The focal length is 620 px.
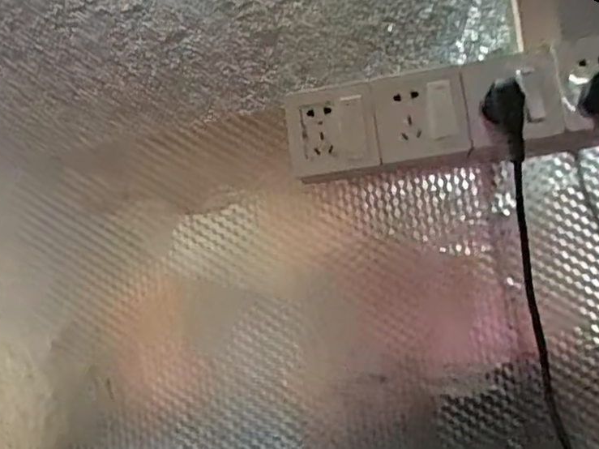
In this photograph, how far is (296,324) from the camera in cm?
66.4

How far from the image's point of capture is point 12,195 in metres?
0.740

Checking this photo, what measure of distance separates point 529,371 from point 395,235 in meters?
0.191

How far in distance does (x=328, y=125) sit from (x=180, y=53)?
21.8cm

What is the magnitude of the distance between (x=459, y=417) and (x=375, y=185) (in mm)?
251

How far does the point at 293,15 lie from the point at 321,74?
0.093 metres

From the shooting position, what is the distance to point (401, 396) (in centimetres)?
63.8

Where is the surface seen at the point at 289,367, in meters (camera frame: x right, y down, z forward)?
(-0.010, 0.152, 0.660)

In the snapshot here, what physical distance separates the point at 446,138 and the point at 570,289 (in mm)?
196

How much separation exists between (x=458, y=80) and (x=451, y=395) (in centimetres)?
31.7

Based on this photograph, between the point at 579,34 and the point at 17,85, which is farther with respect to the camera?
the point at 17,85

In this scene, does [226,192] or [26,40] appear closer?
[226,192]

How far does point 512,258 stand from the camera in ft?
2.066

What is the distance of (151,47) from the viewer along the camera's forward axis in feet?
2.356

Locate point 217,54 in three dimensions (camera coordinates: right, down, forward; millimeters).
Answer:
(-94, -196, 716)

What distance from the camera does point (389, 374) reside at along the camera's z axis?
0.644m

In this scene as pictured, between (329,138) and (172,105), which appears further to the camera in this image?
(172,105)

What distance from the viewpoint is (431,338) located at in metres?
0.640

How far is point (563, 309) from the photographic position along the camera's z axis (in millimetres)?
617

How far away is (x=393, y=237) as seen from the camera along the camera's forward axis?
0.655m

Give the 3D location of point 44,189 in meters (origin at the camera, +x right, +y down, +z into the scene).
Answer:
(-0.301, -0.042, 0.735)
